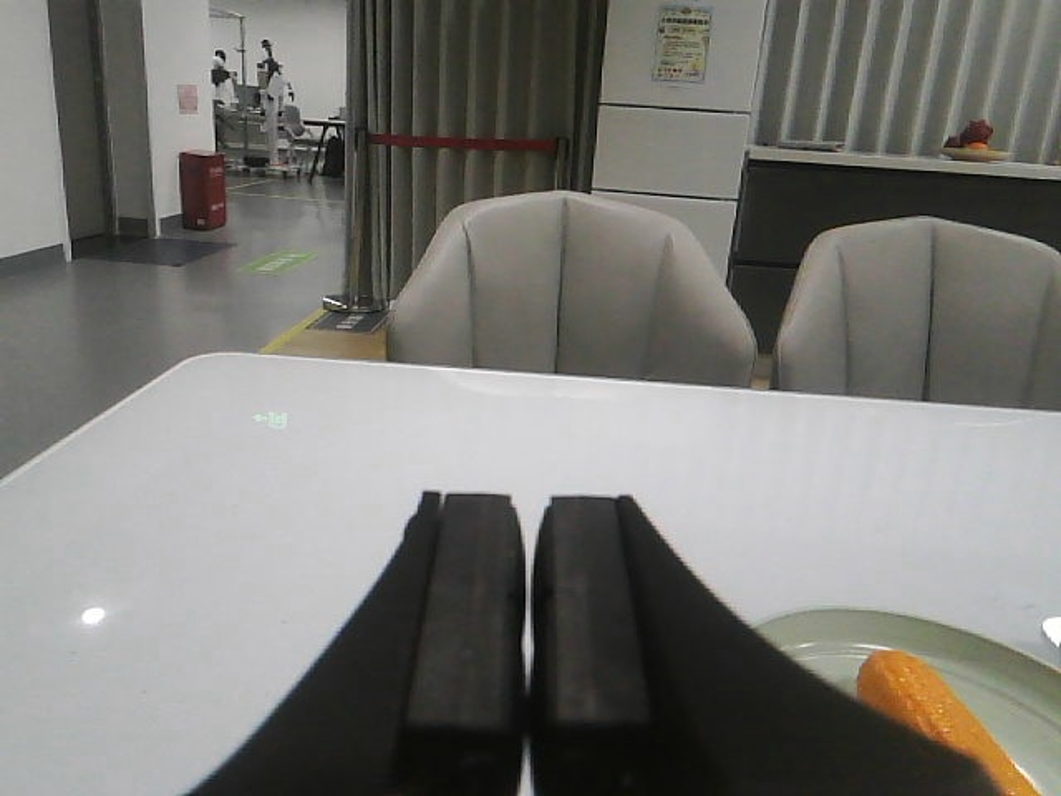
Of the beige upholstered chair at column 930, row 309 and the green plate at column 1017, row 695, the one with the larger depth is the beige upholstered chair.
